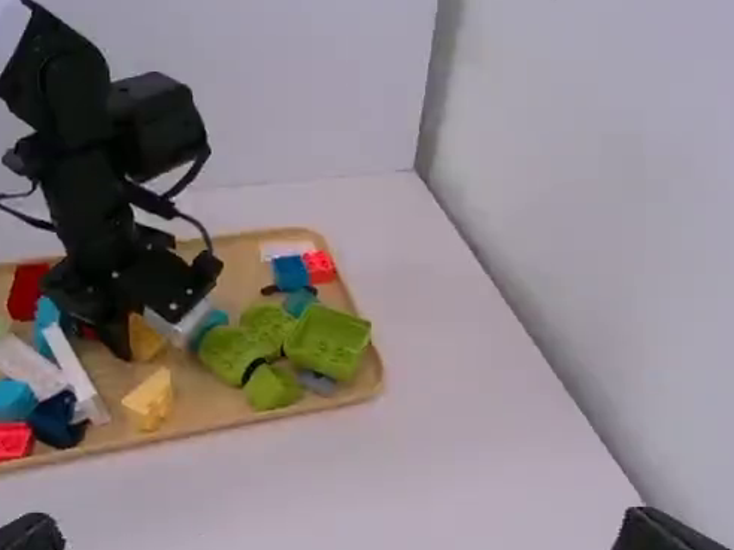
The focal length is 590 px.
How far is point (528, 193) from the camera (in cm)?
62.3
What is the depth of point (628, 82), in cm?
46.5
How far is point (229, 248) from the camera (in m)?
0.677
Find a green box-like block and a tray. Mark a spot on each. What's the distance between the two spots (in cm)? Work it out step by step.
Green box-like block: at (327, 343), depth ≈ 53.5 cm
Tray: at (208, 404), depth ≈ 51.4 cm
Offset in the image plane ≈ 11.7 cm
Depth offset = 53.5 - 51.4 = 2.1 cm
Total distance = √(offset in the image plane² + depth offset²) = √(11.7² + 2.1²) = 11.9 cm
